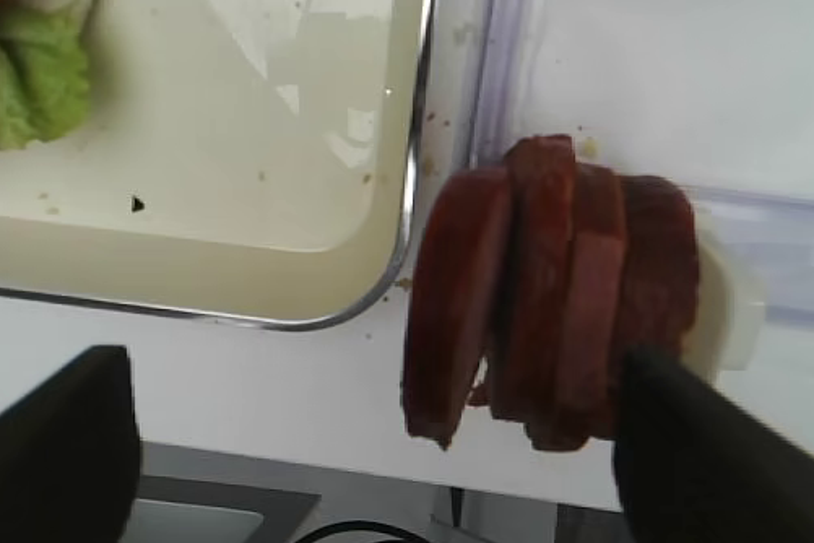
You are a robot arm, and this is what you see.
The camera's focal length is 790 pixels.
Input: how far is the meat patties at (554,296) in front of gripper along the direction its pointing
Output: approx. 3.2 cm
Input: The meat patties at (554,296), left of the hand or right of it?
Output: right
